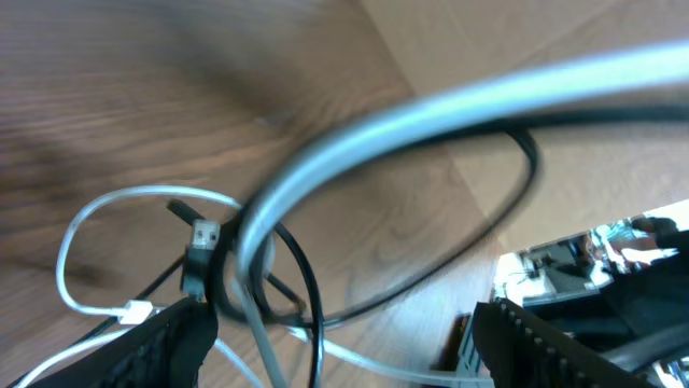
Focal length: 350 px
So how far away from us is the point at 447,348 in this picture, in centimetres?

Approximately 55.2 centimetres.

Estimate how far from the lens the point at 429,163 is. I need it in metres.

Close to 0.792 metres.

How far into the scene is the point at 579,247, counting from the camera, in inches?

I'd say 116.0 inches.

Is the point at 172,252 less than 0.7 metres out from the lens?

yes

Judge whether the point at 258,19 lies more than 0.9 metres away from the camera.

no

